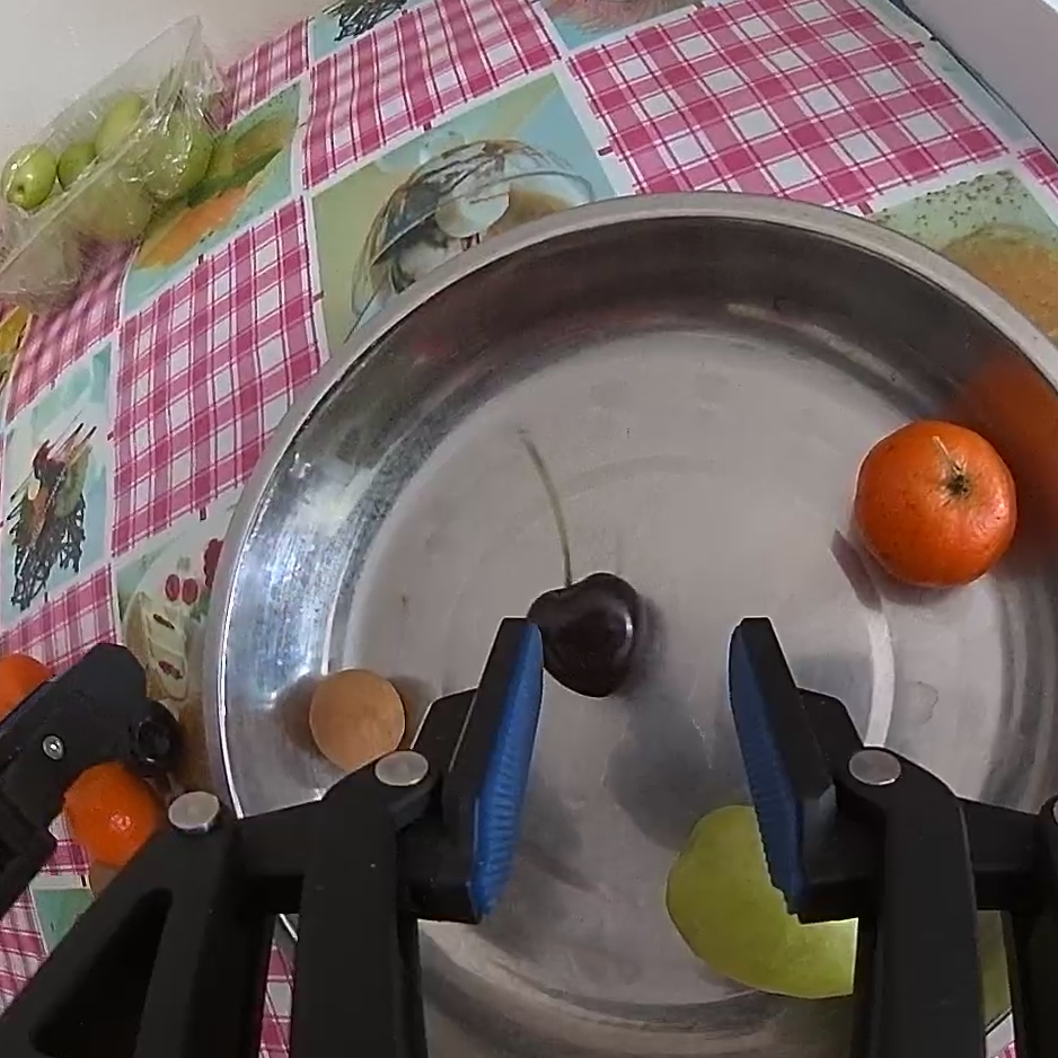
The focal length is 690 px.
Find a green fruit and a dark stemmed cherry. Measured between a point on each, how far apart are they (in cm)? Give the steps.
Green fruit: pixel (730, 916), depth ≈ 11.3 cm
Dark stemmed cherry: pixel (585, 620), depth ≈ 15.7 cm
Gap in the image plane ≈ 6.0 cm
Depth gap = 15.7 - 11.3 = 4.4 cm
Total distance = sqrt(gap in the image plane^2 + depth gap^2) = sqrt(6.0^2 + 4.4^2) = 7.4 cm
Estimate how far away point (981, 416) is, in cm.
15.2
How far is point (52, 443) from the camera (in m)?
0.27
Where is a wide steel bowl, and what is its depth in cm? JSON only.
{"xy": [698, 366], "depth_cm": 18.8}
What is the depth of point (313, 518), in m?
0.18
